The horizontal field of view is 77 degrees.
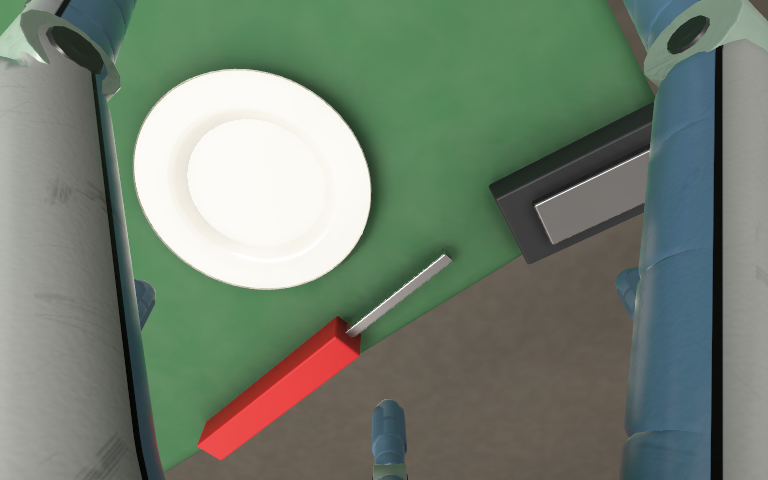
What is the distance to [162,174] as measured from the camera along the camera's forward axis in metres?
0.326

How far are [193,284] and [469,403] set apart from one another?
1.318 meters

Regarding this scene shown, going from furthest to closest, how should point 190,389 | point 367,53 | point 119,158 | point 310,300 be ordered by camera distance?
1. point 190,389
2. point 310,300
3. point 119,158
4. point 367,53

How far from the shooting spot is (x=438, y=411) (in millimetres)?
1553

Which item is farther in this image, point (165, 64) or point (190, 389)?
point (190, 389)

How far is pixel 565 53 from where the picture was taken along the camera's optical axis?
0.304 m

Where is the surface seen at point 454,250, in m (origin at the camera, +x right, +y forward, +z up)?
(0.054, 0.371, -0.008)

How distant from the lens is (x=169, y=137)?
0.314 m

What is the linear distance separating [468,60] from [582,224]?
0.130 meters

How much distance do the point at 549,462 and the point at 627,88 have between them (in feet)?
5.457

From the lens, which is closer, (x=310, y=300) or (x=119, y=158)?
(x=119, y=158)

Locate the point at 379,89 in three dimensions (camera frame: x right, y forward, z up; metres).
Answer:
(-0.003, 0.314, 0.097)

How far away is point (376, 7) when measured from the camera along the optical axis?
29.1cm

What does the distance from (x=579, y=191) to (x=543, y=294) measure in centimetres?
109.0

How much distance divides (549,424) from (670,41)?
1.717 m

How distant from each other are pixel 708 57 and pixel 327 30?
0.269 metres

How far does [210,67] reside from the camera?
306 mm

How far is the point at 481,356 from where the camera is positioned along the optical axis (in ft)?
4.740

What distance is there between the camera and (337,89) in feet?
1.028

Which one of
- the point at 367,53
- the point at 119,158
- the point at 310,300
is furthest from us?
the point at 310,300

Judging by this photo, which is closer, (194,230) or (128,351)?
(128,351)

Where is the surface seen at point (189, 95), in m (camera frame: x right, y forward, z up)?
(-0.120, 0.301, 0.089)

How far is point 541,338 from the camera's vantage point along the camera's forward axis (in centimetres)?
141.4
